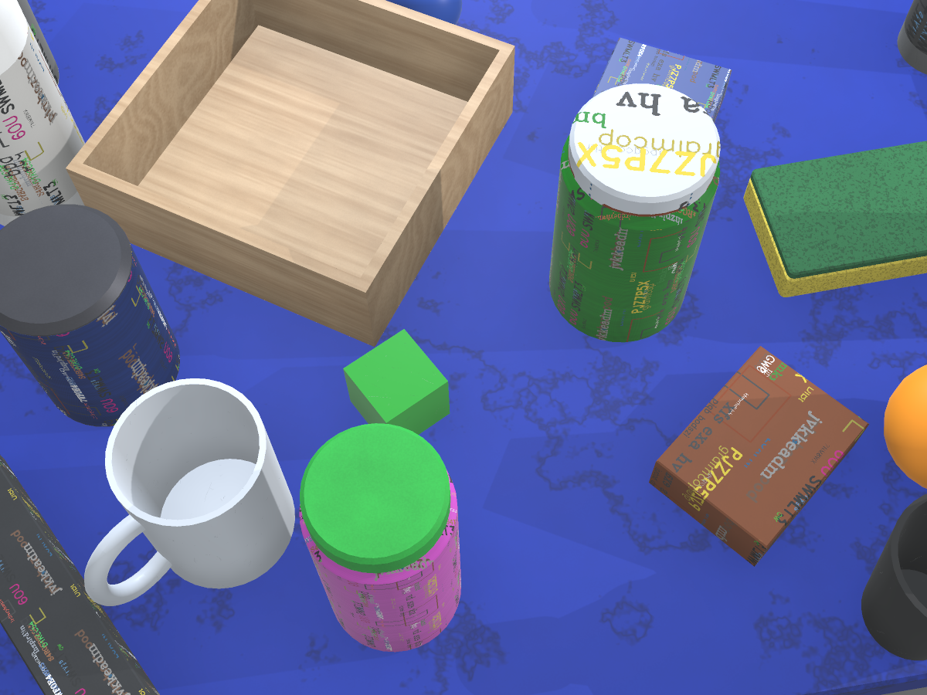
Depth estimate for the surface at (265, 297), please.
26.2 inches

Depth estimate for the mug at (189, 476), please.
24.1 inches

Depth estimate for the box at (756, 454), please.
23.1 inches

Depth estimate for the bin at (302, 149), please.
28.2 inches

Depth estimate for the jar at (383, 535), please.
18.0 inches

Depth estimate for the surface at (405, 1), please.
28.4 inches

